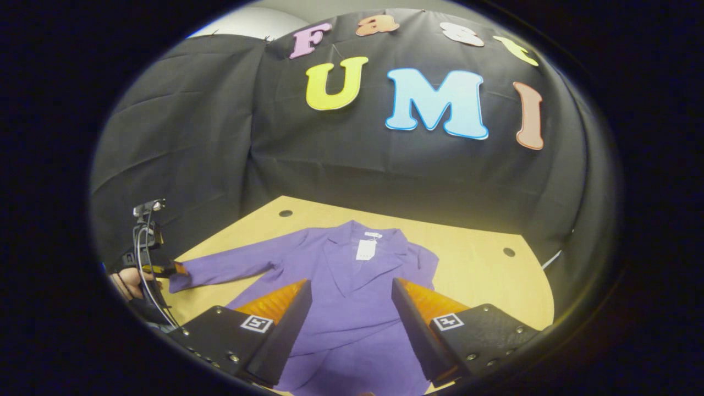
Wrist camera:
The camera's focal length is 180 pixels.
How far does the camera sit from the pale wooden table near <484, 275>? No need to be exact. 33 cm
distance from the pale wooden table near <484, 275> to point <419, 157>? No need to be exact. 47 cm
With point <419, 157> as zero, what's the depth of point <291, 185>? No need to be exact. 28 cm
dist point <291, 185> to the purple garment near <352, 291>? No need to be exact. 68 cm
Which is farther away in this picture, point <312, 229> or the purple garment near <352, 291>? Point <312, 229>
